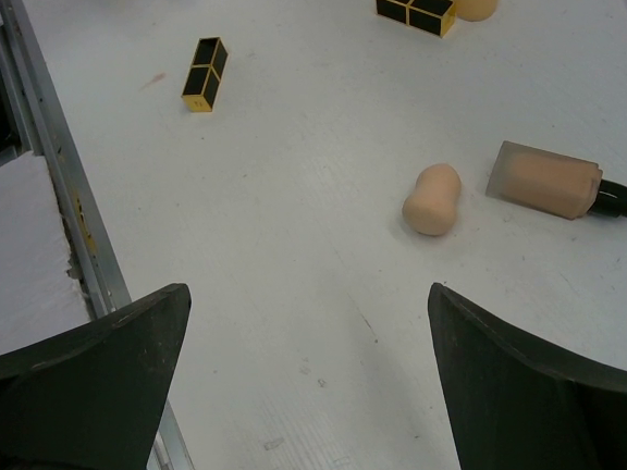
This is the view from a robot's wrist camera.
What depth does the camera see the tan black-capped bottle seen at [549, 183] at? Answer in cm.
~28.6 cm

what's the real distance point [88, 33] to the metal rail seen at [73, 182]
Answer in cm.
~20.8 cm

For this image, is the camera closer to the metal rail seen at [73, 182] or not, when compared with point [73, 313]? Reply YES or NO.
NO

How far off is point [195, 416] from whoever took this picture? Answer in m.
~0.306 m

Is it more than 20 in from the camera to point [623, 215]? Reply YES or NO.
NO

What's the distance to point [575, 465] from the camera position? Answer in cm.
~6.3 cm

